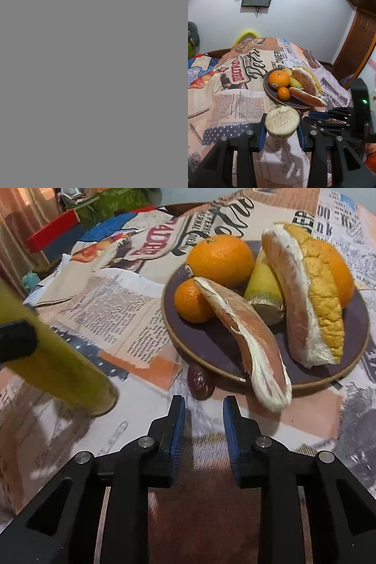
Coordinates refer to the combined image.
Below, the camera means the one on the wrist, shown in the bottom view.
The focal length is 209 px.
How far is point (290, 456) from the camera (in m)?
0.071
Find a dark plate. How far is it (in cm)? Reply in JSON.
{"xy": [357, 317], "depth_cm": 14.6}
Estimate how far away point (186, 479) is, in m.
0.106
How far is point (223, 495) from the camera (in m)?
0.097
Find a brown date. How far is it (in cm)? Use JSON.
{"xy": [200, 380], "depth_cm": 13.6}
